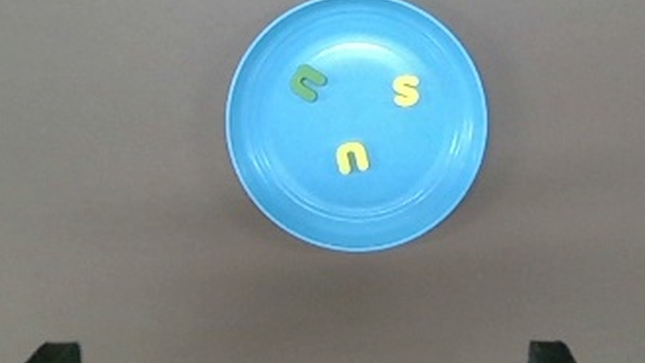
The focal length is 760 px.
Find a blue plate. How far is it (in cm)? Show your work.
Position in the image: (355, 98)
Edge pixels: (227, 121), (486, 121)
Size in pixels = 486 - 227 = 259 px
Actual size ≈ 19.7 cm
Depth = focal length × actual size / size in pixels = 760 × 19.7 / 259 = 57.8 cm
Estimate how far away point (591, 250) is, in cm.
60.1
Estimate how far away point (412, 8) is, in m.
0.560
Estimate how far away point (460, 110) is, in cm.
58.0
